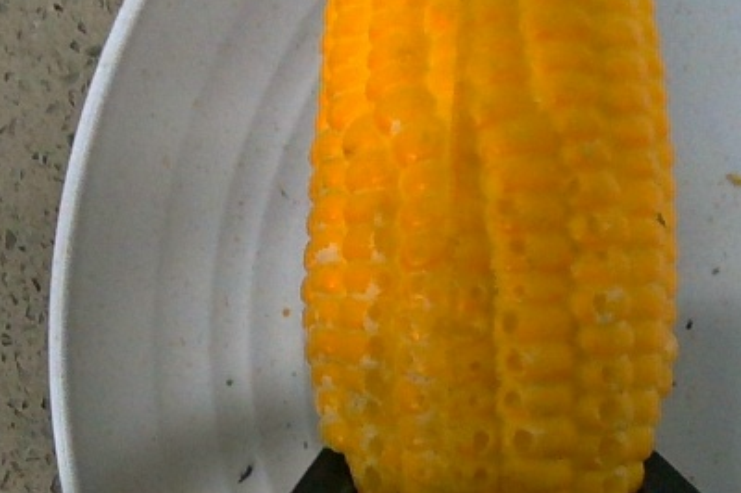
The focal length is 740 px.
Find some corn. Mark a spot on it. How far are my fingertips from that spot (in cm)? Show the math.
Where the fingertips would meet: pixel (459, 432), depth ≈ 10.0 cm
Corn: pixel (488, 290), depth ≈ 7.5 cm
Forward = object depth − fingertip depth = 7.5 − 10.0 = -2.5 cm
Right of the fingertips ≈ 0.1 cm
Down from the fingertips ≈ -2.0 cm
Total distance = √(forward² + right² + down²) = √((-2.5)² + 0.1² + (-2.0)²) = 3.2 cm
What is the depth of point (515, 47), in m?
0.074
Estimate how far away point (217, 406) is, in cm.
11.9
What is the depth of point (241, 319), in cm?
11.9
